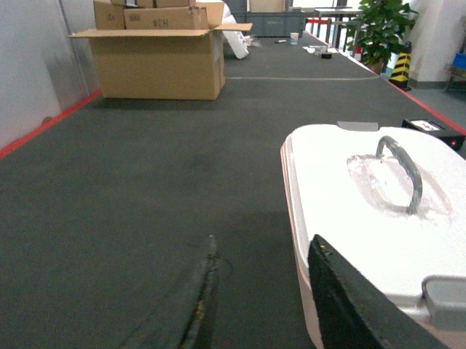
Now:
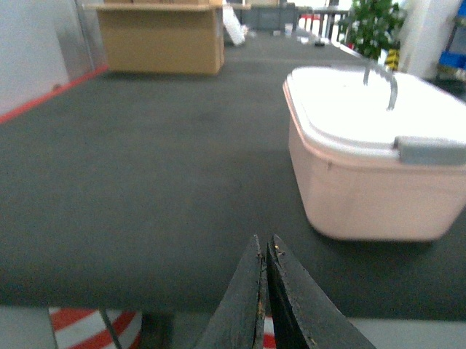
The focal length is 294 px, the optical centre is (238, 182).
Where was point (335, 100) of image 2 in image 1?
[341, 191]
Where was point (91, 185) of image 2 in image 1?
[61, 269]
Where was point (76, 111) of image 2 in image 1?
[61, 154]
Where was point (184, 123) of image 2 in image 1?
[175, 171]
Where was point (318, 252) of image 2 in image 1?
out of view
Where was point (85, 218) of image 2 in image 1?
[46, 324]
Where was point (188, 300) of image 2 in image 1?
out of view
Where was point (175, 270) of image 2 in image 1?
out of view
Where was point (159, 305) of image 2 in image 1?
out of view
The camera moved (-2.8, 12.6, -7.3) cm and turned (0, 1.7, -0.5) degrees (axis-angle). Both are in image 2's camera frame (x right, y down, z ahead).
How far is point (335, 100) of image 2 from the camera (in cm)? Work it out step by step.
In image 1: (341, 191)
Lens distortion: small
Corrected for the turn = (341, 191) rotated by (0, -1.7, 0.5) degrees = (331, 192)
Parallax in y = 192 - 100 = 92 px
Pixels from centre = 192 - 182 = 10 px
Depth = (focal length · move down - pixels from centre · move ahead) / parallax = (294 · 12.6 - 10 · (-7.3)) / 92 = (3704.4 - (-73)) / 92 = 3777.4 / 92 = 41.1 cm
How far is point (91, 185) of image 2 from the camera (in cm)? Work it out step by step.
In image 1: (61, 269)
Lens distortion: small
Corrected for the turn = (61, 269) rotated by (0, -1.7, 0.5) degrees = (48, 269)
Parallax in y = 269 - 185 = 84 px
Pixels from centre = 269 - 182 = 87 px
Depth = (focal length · move down - pixels from centre · move ahead) / parallax = (294 · 12.6 - 87 · (-7.3)) / 84 = (3704.4 - (-635.1)) / 84 = 4339.5 / 84 = 51.7 cm
